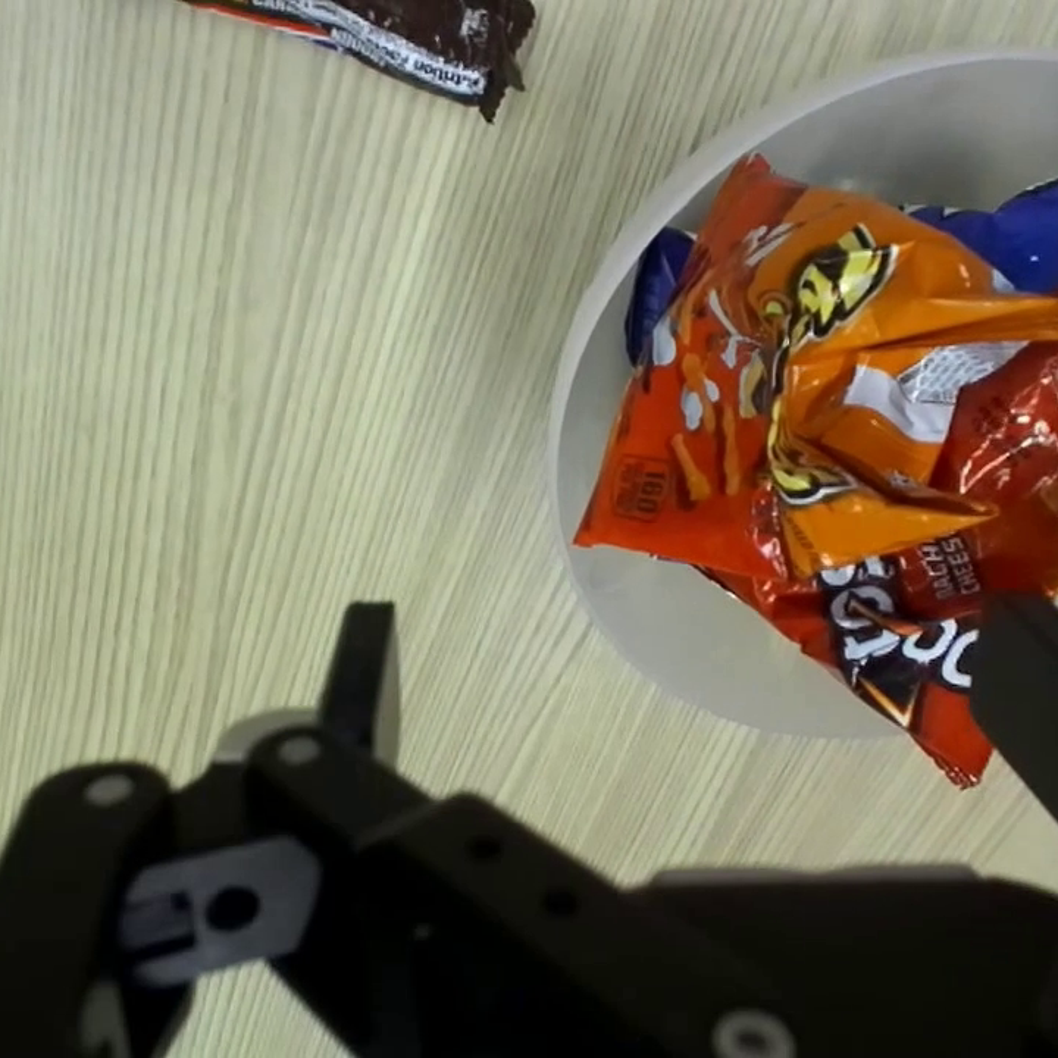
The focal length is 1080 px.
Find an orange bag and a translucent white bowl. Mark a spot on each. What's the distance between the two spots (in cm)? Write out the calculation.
Orange bag: pixel (838, 318), depth ~ 24.9 cm
Translucent white bowl: pixel (942, 130), depth ~ 29.4 cm
Gap in the image plane ~ 7.4 cm
Depth gap = 29.4 - 24.9 = 4.5 cm
Total distance = sqrt(gap in the image plane**2 + depth gap**2) = sqrt(7.4**2 + 4.5**2) = 8.7 cm
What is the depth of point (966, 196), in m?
0.320
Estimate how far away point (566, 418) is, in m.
0.289
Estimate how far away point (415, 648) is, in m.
0.420
